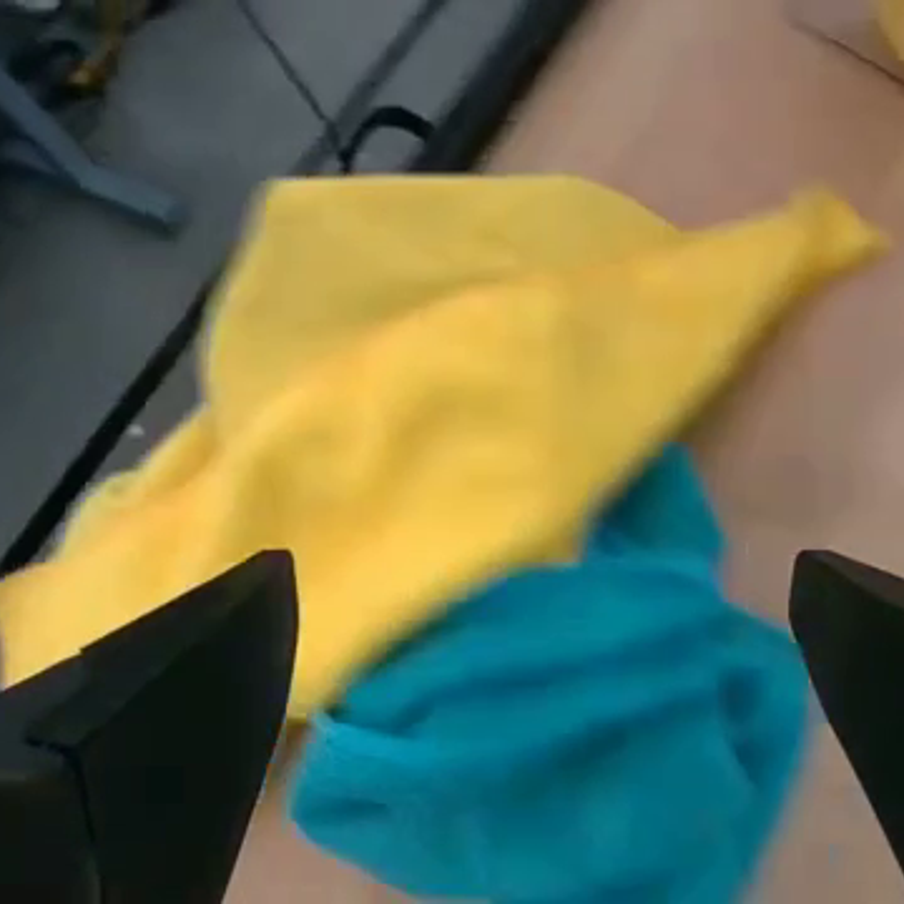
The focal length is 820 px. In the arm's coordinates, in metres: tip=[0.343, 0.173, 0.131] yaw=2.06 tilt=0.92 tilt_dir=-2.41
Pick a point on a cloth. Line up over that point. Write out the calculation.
Cloth: at (553, 757)
Going straight down, the gripper lands at: (649, 748)
Offset right in the image: about -0.022 m
Offset up in the image: about -0.002 m
Image right, in the arm's axes = (cos(yaw), sin(yaw)) = (cos(2.06), sin(2.06)) = (-0.470, 0.883)
Image up, in the arm's axes = (-sin(yaw), cos(yaw)) = (-0.883, -0.470)
Move = offset right * image right + offset up * image up = -0.022 * (-0.470, 0.883) + (-0.002) * (-0.883, -0.470) = (0.012, -0.018) m
Goal = tip + move = (0.343, 0.173) + (0.012, -0.018) = (0.355, 0.155) m
Length of the move = sqrt(0.012^2 + (-0.018)^2) = 0.022 m
Lined up before the move (within 0.02 m)? 0.022 >= 0.02, so no
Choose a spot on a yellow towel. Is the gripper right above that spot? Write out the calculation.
Yellow towel: at (475, 335)
Going straight down, the gripper lands at: (649, 748)
Offset right in the image: about -0.032 m
Offset up in the image: about 0.108 m
Image right, in the arm's axes = (cos(yaw), sin(yaw)) = (cos(2.06), sin(2.06)) = (-0.470, 0.883)
Image up, in the arm's axes = (-sin(yaw), cos(yaw)) = (-0.883, -0.470)
Move = offset right * image right + offset up * image up = -0.032 * (-0.470, 0.883) + 0.108 * (-0.883, -0.470) = (-0.080, -0.079) m
Goal = tip + move = (0.343, 0.173) + (-0.080, -0.079) = (0.263, 0.094) m
Length of the move = sqrt((-0.080)^2 + (-0.079)^2) = 0.112 m
Lined up (within 0.02 m)? 0.112 >= 0.02, so no
